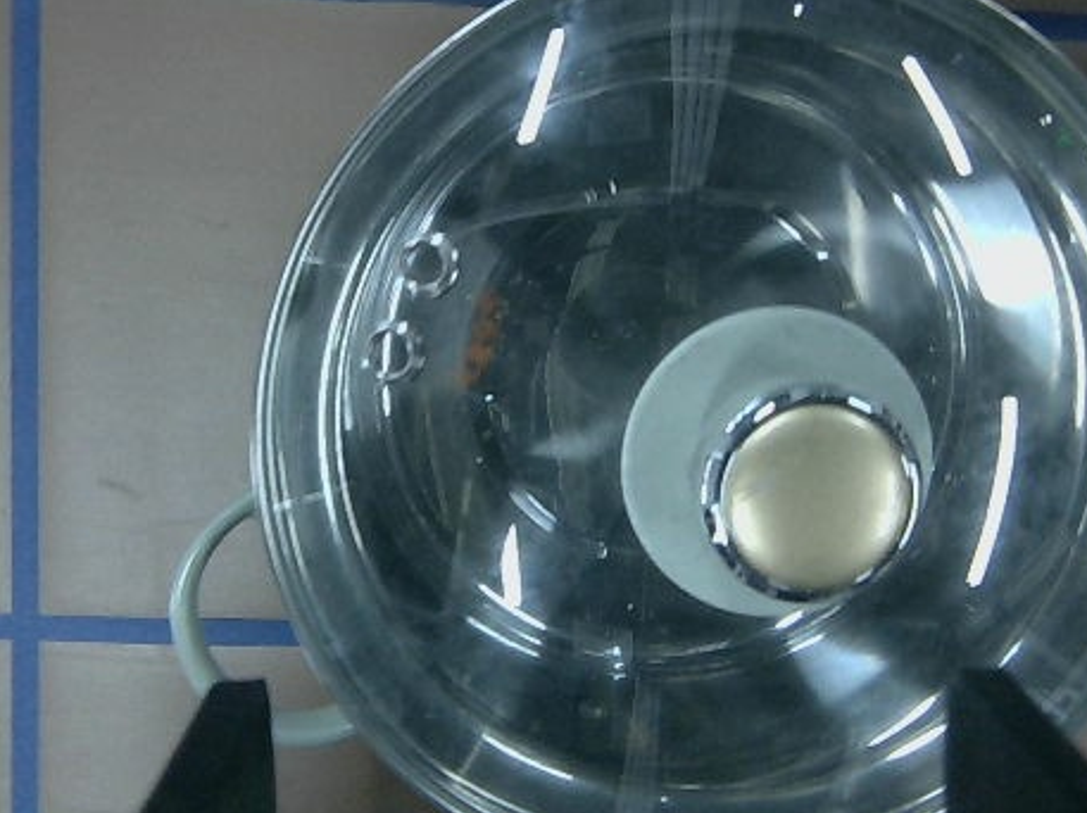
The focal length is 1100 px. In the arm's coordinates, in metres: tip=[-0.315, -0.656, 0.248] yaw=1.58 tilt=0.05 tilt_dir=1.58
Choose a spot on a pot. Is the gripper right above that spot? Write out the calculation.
Pot: at (733, 369)
Where the gripper would land: (513, 387)
Gap right in the picture ≈ 0.040 m
Gap up in the picture ≈ 0.034 m
Picture right, in the arm's axes = (cos(yaw), sin(yaw)) = (cos(1.58), sin(1.58)) = (-0.009, 1.000)
Picture up, in the arm's axes = (-sin(yaw), cos(yaw)) = (-1.000, -0.009)
Move = gap right × picture right + gap up × picture up = 0.040 × (-0.009, 1.000) + 0.034 × (-1.000, -0.009) = (-0.034, 0.040) m
Target = tip + move = (-0.315, -0.656) + (-0.034, 0.040) = (-0.349, -0.616) m
Distance to move = √((-0.034)² + 0.040²) = 0.052 m
Lined up (within 0.02 m)? 0.052 ≥ 0.02, so no
